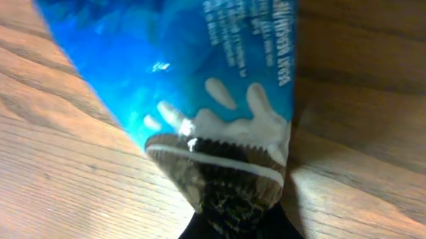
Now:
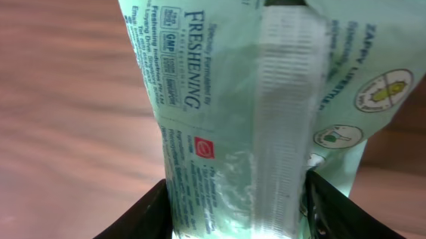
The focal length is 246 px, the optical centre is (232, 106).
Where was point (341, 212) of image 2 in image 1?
on the gripper
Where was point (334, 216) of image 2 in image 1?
on the gripper
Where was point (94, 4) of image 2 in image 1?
out of view
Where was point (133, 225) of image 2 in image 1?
on the gripper
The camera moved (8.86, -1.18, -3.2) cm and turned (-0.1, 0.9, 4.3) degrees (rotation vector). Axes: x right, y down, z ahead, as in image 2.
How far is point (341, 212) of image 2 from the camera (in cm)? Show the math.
In image 1: it moves with the camera, so can't triangulate
Depth by eye ≈ 6.5 cm
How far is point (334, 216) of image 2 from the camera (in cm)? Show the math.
In image 1: it moves with the camera, so can't triangulate
Depth by eye ≈ 6.7 cm
